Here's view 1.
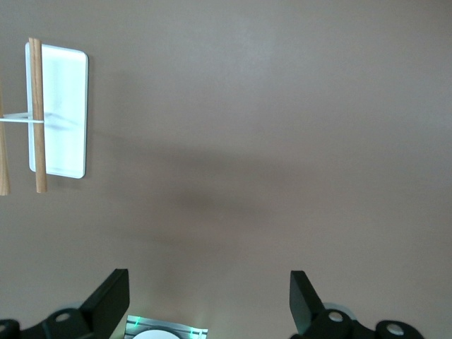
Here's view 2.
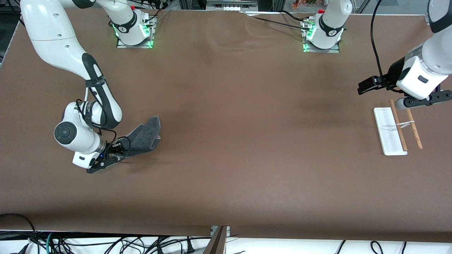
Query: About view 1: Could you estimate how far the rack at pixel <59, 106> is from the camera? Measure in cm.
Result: about 50.5cm
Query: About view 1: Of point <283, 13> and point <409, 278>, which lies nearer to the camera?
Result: point <283, 13>
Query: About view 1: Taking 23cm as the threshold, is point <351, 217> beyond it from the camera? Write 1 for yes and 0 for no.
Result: 1
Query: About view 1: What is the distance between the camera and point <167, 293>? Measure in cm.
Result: about 63.1cm
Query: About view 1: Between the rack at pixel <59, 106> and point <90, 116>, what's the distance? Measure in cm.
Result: about 5.6cm
